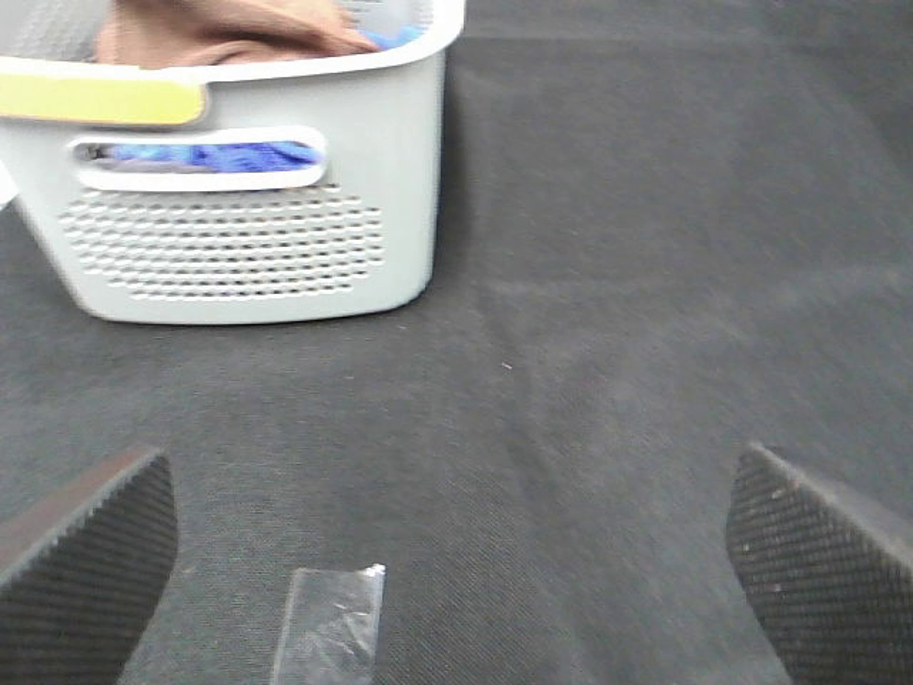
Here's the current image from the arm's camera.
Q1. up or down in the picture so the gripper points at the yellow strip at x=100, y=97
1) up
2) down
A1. 1

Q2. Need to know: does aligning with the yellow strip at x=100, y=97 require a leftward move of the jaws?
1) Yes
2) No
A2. 1

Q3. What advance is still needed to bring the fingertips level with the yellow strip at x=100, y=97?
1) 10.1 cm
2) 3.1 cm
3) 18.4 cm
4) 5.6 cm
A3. 3

